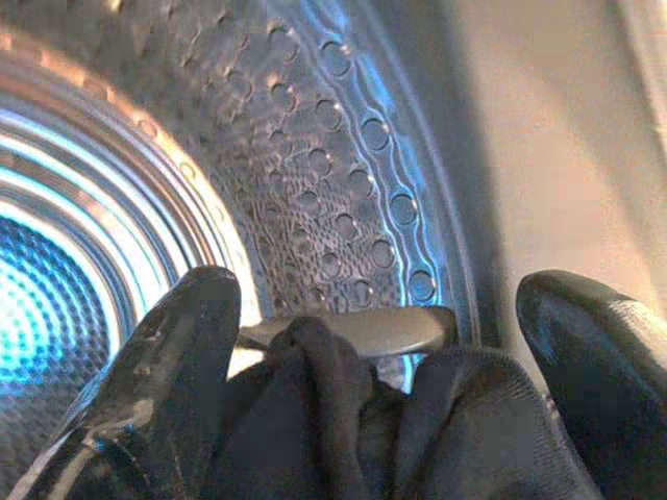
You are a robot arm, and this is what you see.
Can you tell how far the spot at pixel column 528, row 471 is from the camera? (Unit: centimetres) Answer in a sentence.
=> The spot at pixel column 528, row 471 appears at a camera distance of 8.0 centimetres.
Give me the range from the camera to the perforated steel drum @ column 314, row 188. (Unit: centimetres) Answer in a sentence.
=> Relative to the camera, the perforated steel drum @ column 314, row 188 sits at a depth of 35.7 centimetres.
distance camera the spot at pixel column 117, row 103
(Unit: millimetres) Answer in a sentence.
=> Along the camera's viewing axis, the spot at pixel column 117, row 103 is 421 millimetres out.
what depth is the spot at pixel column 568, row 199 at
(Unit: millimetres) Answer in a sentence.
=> The spot at pixel column 568, row 199 has a depth from the camera of 141 millimetres.
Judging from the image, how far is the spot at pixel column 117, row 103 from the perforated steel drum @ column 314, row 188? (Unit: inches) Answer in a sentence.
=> The spot at pixel column 117, row 103 and the perforated steel drum @ column 314, row 188 are 9.1 inches apart.
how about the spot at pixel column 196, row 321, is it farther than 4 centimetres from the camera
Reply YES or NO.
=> YES.
